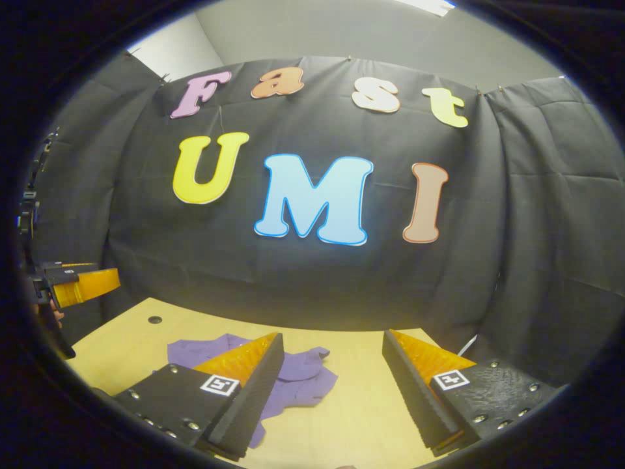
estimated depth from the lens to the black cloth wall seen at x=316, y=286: 62 cm.
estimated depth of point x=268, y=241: 62 cm.
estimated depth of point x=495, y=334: 42 cm.
